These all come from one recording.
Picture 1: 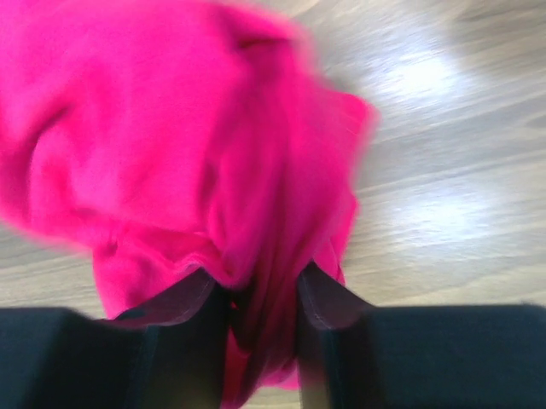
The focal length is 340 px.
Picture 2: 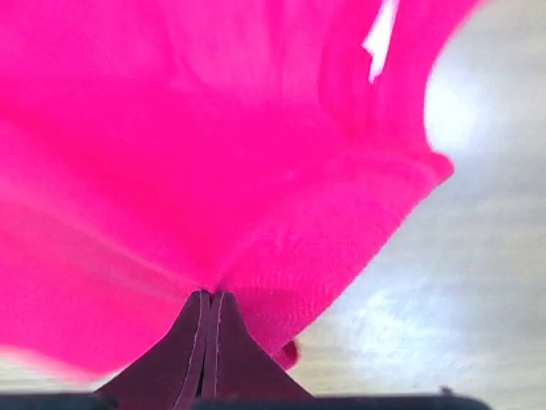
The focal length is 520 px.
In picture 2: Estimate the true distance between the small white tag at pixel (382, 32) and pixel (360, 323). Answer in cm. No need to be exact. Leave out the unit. 15
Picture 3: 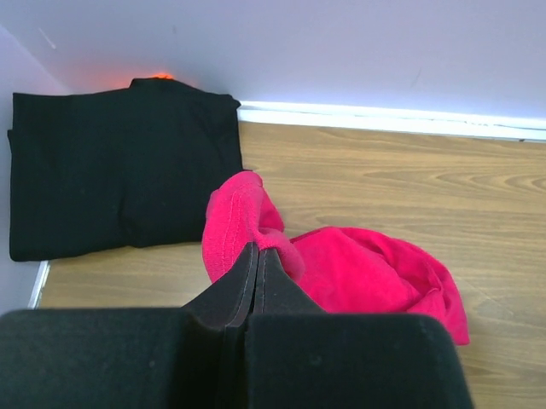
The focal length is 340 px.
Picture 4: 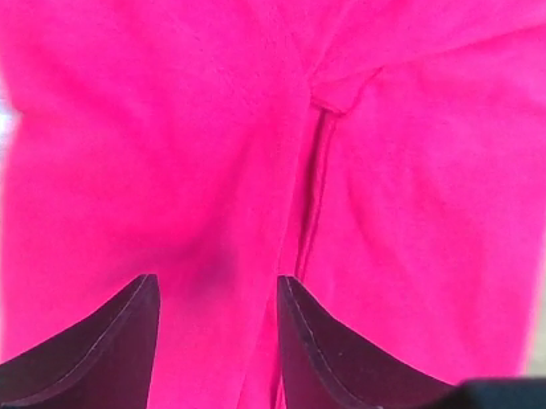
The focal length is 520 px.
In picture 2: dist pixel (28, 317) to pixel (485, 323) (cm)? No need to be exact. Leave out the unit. 26
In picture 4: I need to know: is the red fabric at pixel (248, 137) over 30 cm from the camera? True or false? false
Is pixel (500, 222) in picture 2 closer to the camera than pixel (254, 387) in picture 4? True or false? false
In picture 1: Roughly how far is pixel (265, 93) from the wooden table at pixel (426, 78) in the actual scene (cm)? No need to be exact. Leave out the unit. 9
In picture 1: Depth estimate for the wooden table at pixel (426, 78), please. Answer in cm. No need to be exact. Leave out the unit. 17
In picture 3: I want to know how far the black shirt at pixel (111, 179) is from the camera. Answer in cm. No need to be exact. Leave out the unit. 41
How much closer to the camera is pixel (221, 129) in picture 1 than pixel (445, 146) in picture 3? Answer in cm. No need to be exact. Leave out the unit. 34
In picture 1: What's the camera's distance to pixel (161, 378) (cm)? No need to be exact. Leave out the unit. 6
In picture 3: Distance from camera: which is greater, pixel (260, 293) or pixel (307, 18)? pixel (307, 18)
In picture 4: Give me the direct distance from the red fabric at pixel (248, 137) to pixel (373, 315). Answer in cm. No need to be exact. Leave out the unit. 9
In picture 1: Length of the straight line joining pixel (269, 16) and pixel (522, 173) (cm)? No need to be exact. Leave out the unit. 16
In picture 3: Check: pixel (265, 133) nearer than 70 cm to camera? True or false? true
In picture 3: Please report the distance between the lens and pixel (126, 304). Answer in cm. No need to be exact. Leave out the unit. 43
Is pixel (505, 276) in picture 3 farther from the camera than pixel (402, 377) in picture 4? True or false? true
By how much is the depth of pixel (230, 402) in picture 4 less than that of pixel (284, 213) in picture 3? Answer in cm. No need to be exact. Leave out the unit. 25
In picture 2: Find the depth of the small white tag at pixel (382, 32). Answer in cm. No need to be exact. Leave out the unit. 27
